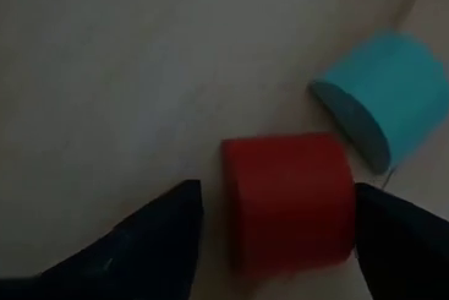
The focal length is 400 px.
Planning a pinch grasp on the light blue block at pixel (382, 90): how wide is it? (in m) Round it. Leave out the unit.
0.03

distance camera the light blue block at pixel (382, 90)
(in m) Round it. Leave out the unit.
0.11

